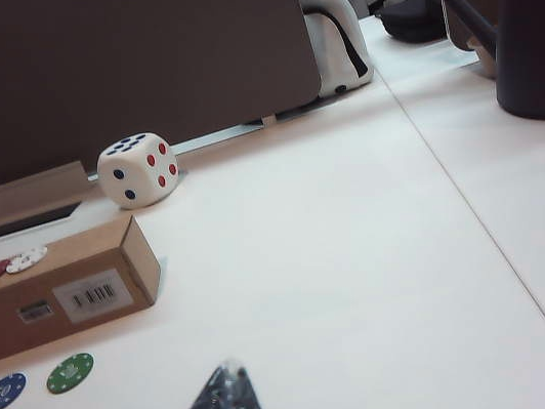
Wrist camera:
the spot at (289, 339) distance from lens (mm): 334
range to the spot at (160, 232) (mm): 560
the spot at (12, 372) observed depth (mm): 413
shallower of the spot at (160, 178) and the spot at (437, 60): spot at (160, 178)
measured depth of the spot at (67, 155) (mm): 793
camera range to the spot at (25, 305) (mm): 417
line length the spot at (289, 339) to the spot at (25, 305) (mm): 244
